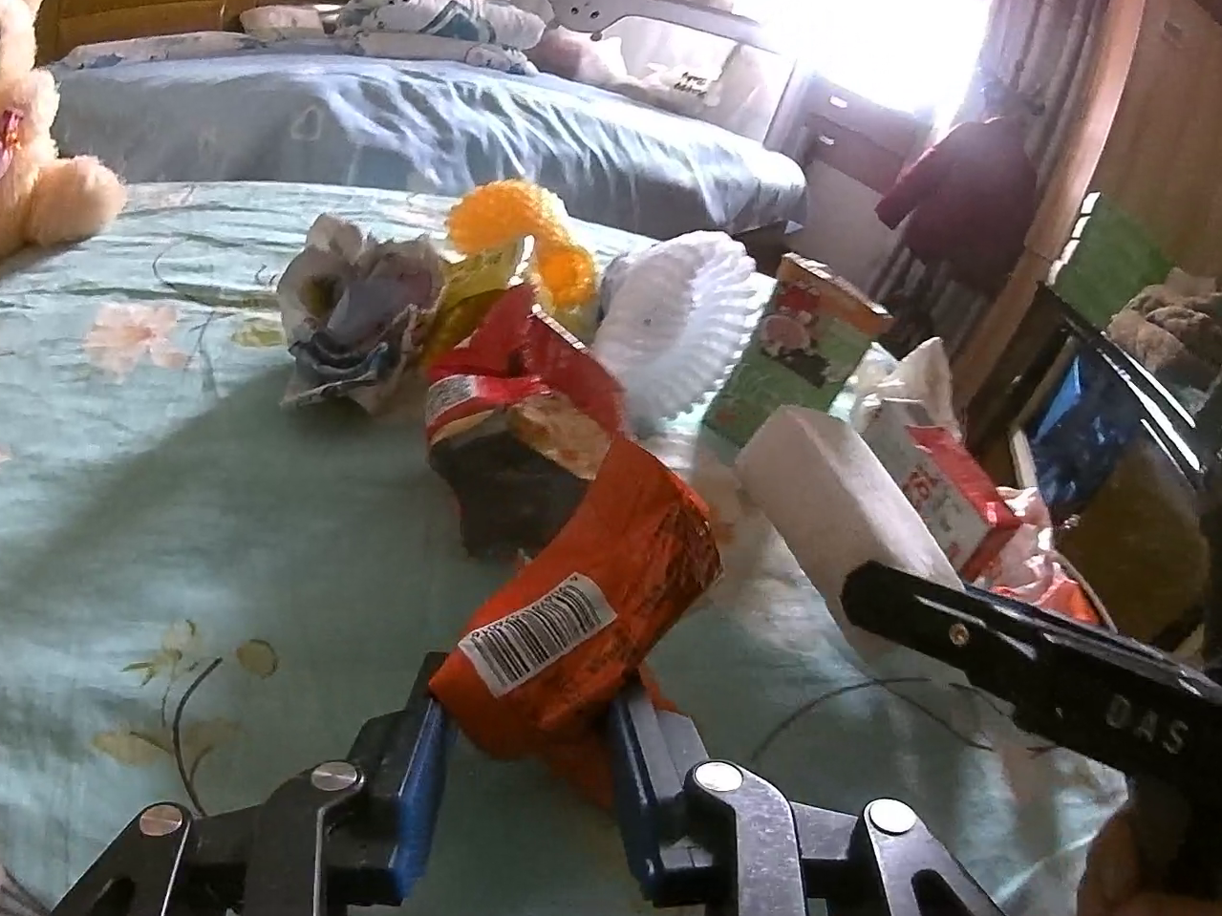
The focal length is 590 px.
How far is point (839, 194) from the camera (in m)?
2.088
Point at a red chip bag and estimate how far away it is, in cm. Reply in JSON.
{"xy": [523, 424], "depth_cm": 14.9}
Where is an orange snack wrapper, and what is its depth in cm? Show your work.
Location: (589, 626)
Endpoints: (514, 757), (654, 457)
Span in pixels = √((654 - 514)² + (757 - 457)²) = 331 px
Physical span ≈ 6.4 cm
Depth = focal length × physical span / span in pixels = 590 × 6.4 / 331 = 11.4 cm
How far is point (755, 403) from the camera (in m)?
0.235
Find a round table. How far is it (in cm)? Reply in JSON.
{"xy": [26, 501], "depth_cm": 14.1}
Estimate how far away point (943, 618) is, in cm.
11.4
